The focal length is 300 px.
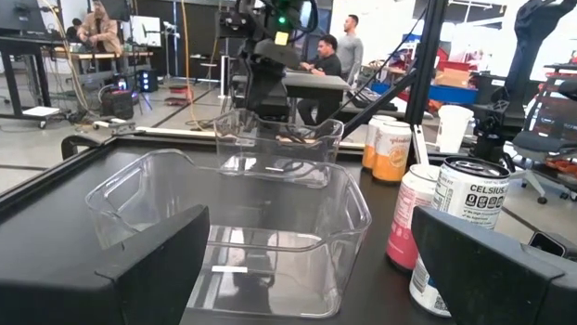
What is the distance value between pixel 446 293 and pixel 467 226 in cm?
2.1

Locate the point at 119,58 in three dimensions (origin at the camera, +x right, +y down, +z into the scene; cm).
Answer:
(-195.0, -119.1, 344.8)

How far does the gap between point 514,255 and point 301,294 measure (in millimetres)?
246

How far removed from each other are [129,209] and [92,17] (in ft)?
12.238

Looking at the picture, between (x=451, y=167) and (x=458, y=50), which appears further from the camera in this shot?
(x=458, y=50)

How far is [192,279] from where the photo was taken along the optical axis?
3.55 inches

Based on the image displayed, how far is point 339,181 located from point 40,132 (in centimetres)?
479.5

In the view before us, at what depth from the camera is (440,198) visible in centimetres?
27.9

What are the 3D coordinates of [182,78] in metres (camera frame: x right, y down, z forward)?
(-1.436, -1.134, 4.063)

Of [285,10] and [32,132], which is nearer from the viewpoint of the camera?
[285,10]

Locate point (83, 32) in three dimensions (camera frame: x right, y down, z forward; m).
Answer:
(-2.136, -1.361, 3.121)

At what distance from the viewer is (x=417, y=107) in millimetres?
732

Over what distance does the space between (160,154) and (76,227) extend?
5.81 inches

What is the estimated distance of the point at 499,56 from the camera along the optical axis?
11.905ft

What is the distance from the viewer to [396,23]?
3.657 meters

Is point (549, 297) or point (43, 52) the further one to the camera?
point (43, 52)

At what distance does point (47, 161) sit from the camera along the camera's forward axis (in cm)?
304.2

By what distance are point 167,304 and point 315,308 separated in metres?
0.254

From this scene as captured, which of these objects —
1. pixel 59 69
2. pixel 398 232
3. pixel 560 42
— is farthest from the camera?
pixel 59 69

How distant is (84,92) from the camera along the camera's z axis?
3.418 metres

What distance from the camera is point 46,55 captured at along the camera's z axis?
10.577ft

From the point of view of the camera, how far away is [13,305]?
0.121 ft

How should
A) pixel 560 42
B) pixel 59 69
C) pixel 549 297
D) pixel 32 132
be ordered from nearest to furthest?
pixel 549 297, pixel 560 42, pixel 59 69, pixel 32 132
